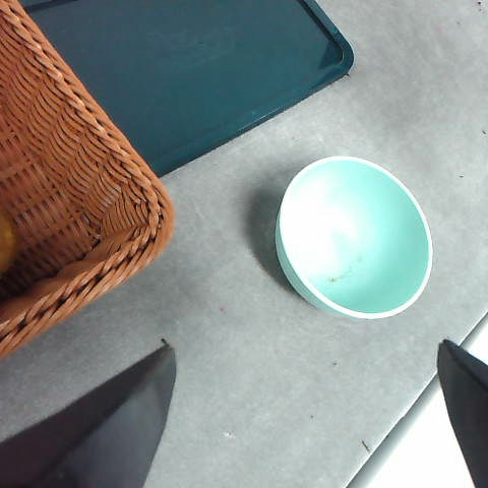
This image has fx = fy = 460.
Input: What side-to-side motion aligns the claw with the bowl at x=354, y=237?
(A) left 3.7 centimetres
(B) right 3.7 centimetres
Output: (B) right 3.7 centimetres
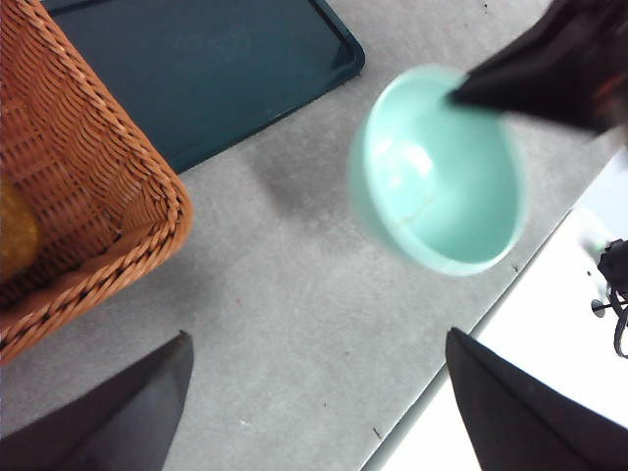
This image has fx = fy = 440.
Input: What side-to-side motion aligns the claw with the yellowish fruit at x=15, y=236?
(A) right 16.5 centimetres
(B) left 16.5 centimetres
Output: (B) left 16.5 centimetres
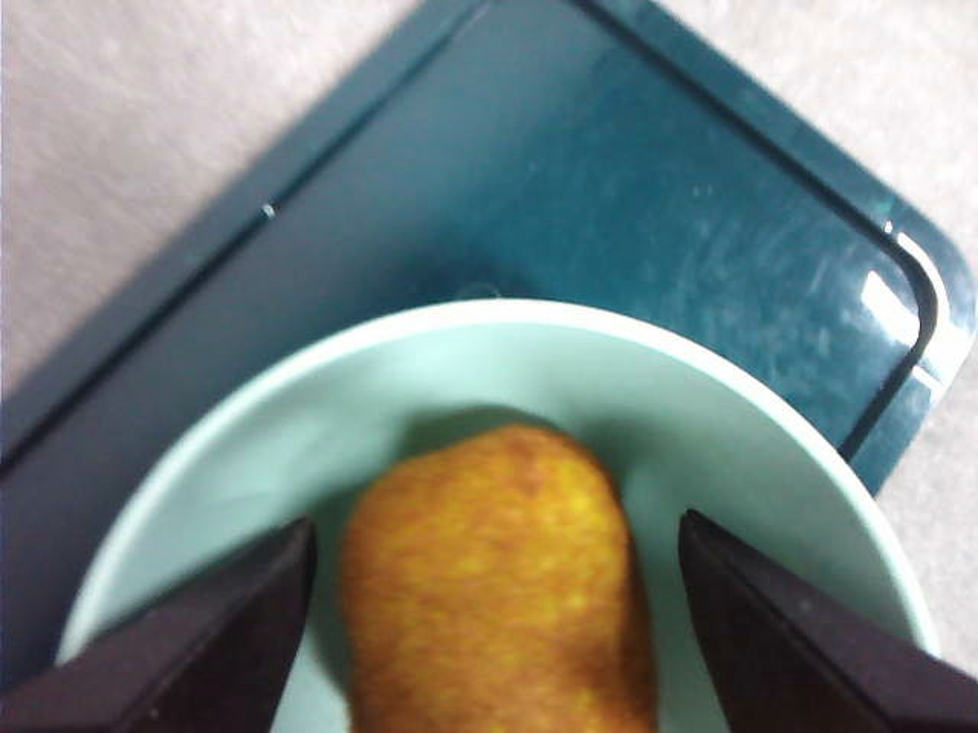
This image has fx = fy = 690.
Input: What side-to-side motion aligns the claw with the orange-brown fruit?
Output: left 0.3 centimetres
